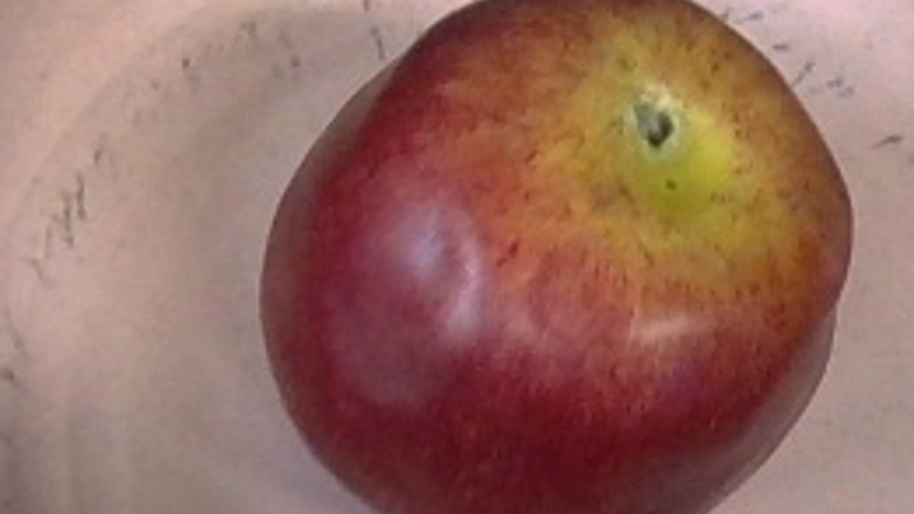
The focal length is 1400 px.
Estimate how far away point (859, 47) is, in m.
0.27
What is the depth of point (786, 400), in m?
0.18
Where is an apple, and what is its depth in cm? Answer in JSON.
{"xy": [555, 253], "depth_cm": 16.6}
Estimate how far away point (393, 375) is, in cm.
17.0
